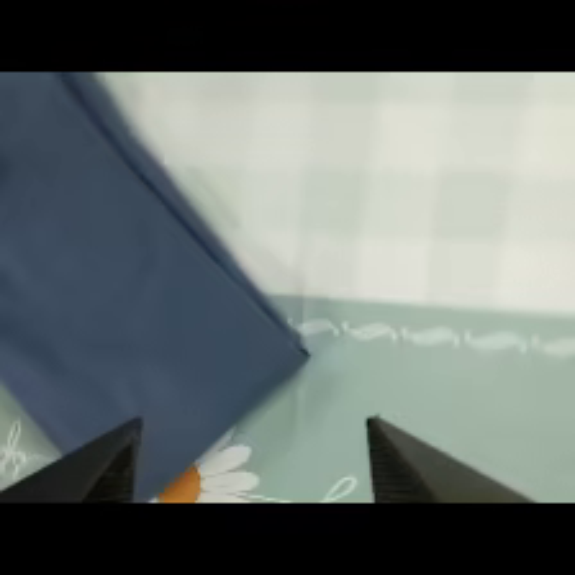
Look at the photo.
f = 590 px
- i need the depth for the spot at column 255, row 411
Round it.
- 41 cm
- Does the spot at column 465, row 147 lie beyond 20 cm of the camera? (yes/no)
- yes
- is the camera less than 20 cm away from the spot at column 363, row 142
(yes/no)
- no
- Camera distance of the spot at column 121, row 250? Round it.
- 41 cm
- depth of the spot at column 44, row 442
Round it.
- 47 cm
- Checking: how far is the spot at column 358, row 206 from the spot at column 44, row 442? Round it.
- 30 cm
